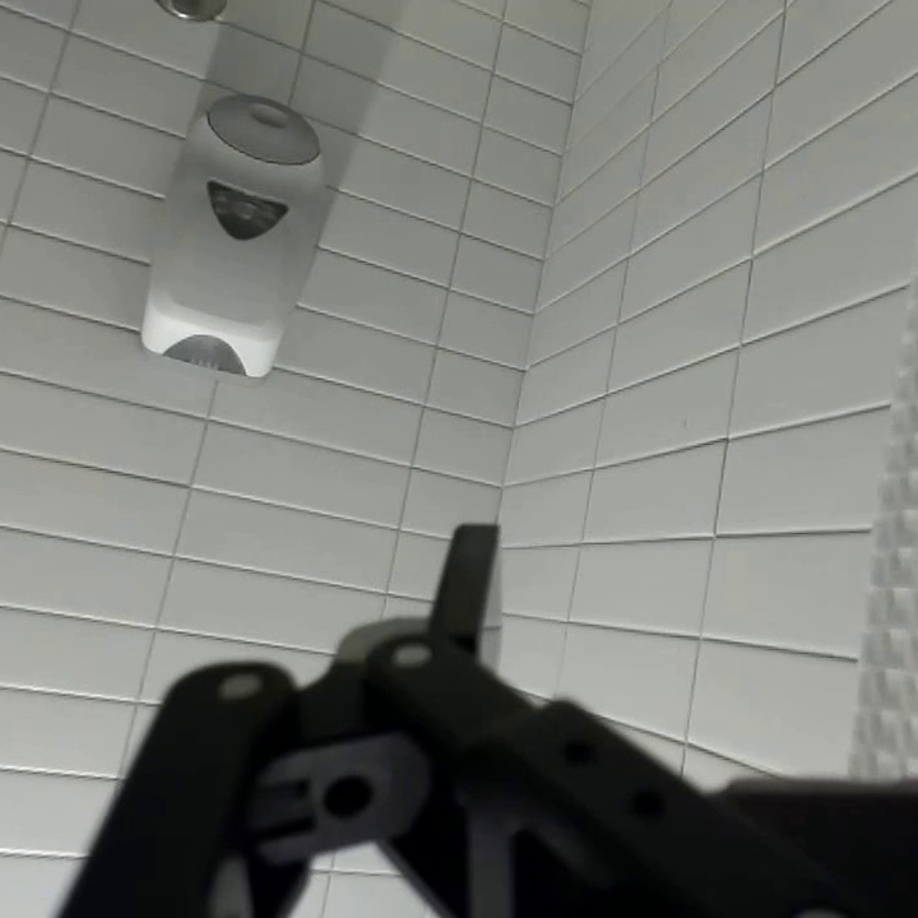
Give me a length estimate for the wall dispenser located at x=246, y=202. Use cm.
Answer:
27.9 centimetres.
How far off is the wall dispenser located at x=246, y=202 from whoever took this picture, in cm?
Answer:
91.3 centimetres.
